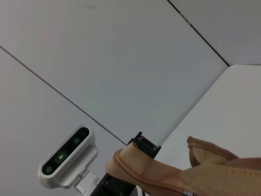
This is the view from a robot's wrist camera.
Operator: is the surface at (79,172) behind the surface at (86,49) depth-wise
Robot: no
Operator: How much distance separates the camera from the surface at (187,62)?
Robot: roughly 772 mm
Operator: What's the z-distance of the surface at (120,14) from the camera?
Robot: roughly 702 mm
Operator: camera to the surface at (54,178) distance pls
Robot: roughly 342 mm
